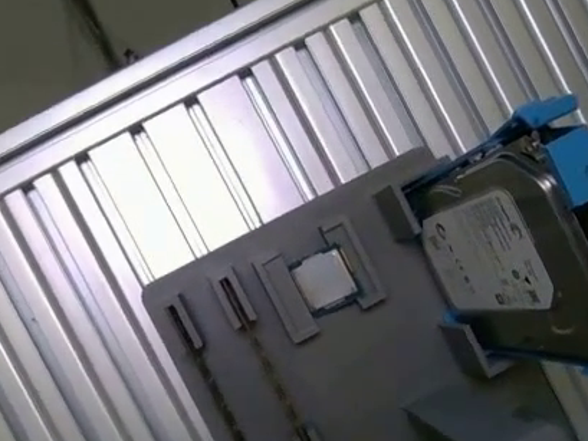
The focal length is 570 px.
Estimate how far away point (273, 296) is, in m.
0.348
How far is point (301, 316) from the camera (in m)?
0.350
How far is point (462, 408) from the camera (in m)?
0.307
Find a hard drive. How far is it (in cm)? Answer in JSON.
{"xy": [544, 279], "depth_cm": 24.3}
